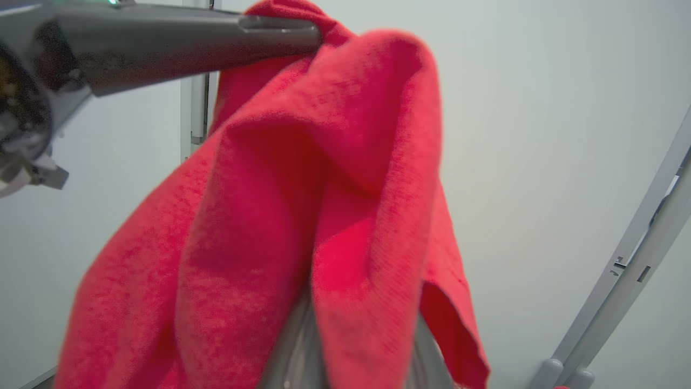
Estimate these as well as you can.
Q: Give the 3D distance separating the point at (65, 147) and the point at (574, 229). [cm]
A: ~92.1 centimetres
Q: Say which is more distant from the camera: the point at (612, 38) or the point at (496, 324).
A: the point at (496, 324)
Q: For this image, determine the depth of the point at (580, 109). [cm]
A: ~45.0 centimetres
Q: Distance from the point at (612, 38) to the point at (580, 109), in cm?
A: ~11.8 centimetres
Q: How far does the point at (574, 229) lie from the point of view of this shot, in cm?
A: ~49.8 centimetres
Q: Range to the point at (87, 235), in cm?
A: ~48.4 centimetres
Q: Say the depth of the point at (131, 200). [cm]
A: ~54.7 centimetres
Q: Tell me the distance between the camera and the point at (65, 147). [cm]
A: ~41.7 centimetres
